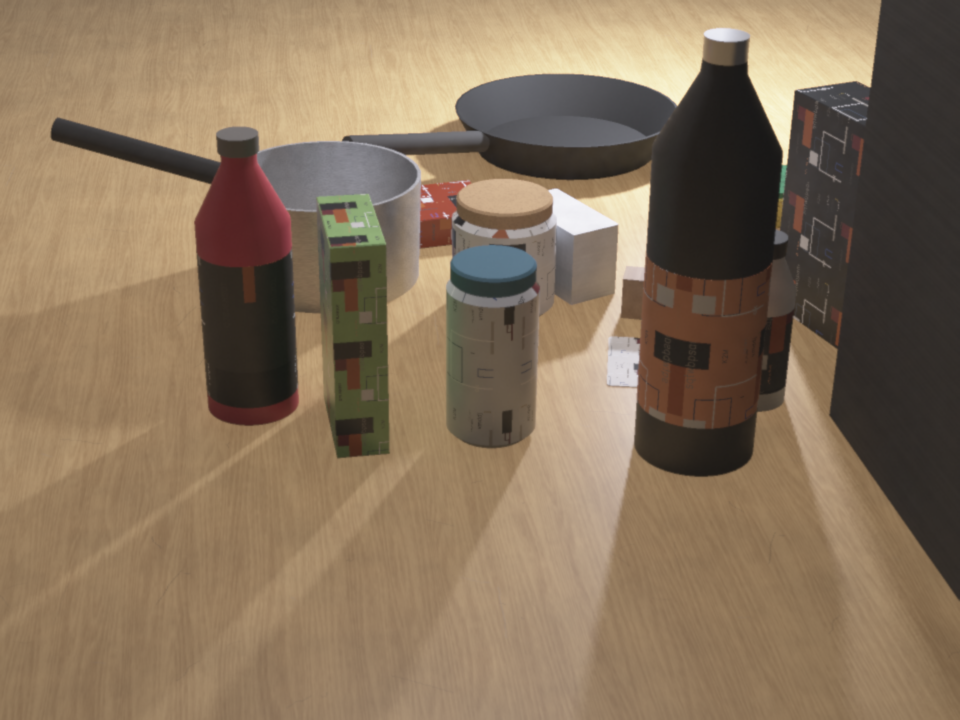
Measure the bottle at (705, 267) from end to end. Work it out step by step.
Actual size ≈ 31.7 cm
Opposite edges: (685, 475), (730, 29)
Apparent size = sqrt((730 - 685)^2 + (475 - 29)^2) = 448 px
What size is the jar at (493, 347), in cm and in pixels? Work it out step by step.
Actual size ≈ 14.7 cm
Opposite edges: (493, 245), (493, 447)
Apparent size = 447 - 245 = 202 px
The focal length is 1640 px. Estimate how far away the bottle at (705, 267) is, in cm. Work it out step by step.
Distance from the camera = focal length * actual size / apparent size = 1640 * 31.7 / 448 = 116.0 cm
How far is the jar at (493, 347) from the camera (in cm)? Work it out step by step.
Distance from the camera = focal length * actual size / apparent size = 1640 * 14.7 / 202 = 119.3 cm
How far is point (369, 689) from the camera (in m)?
0.96
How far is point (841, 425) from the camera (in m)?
1.23
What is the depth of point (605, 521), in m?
1.12
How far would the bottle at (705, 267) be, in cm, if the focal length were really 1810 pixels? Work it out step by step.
Distance from the camera = focal length * actual size / apparent size = 1810 * 31.7 / 448 = 128.1 cm
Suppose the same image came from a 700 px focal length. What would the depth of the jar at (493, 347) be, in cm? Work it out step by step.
Distance from the camera = focal length * actual size / apparent size = 700 * 14.7 / 202 = 50.9 cm
